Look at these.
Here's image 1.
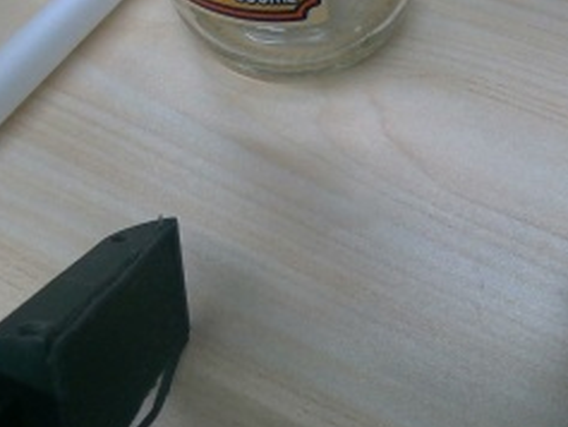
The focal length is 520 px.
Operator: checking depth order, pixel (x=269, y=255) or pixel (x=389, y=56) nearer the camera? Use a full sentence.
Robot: The nearer to the camera, of pixel (x=269, y=255) and pixel (x=389, y=56), is pixel (x=269, y=255).
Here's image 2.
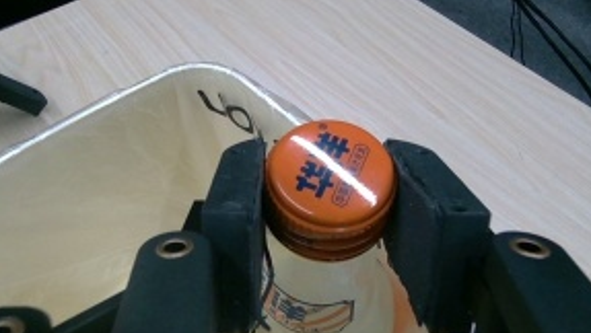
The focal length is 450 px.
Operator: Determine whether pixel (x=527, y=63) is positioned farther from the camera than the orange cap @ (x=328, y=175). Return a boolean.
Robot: True
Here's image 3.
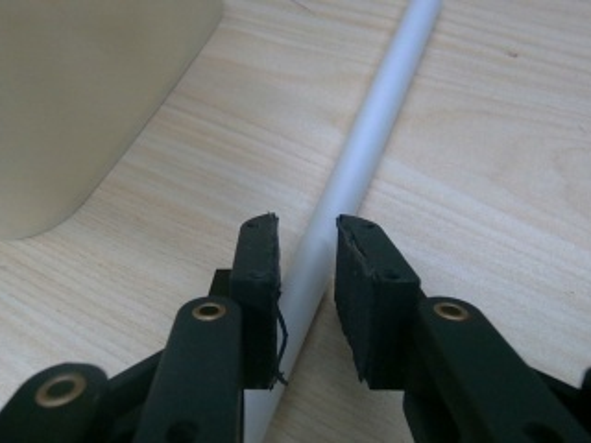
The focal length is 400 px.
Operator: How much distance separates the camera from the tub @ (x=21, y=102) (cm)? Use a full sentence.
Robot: The z-distance from the camera to the tub @ (x=21, y=102) is 9.4 cm.
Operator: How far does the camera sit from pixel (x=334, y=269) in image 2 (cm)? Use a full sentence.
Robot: Relative to the camera, pixel (x=334, y=269) in image 2 sits at a depth of 9.5 cm.
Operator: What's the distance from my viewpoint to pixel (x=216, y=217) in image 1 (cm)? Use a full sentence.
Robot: Pixel (x=216, y=217) in image 1 sits 11.4 cm from the camera.
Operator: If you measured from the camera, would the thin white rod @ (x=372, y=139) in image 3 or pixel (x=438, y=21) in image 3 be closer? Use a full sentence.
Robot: Checking the thin white rod @ (x=372, y=139) in image 3 against pixel (x=438, y=21) in image 3, the one with less depth is the thin white rod @ (x=372, y=139) in image 3.
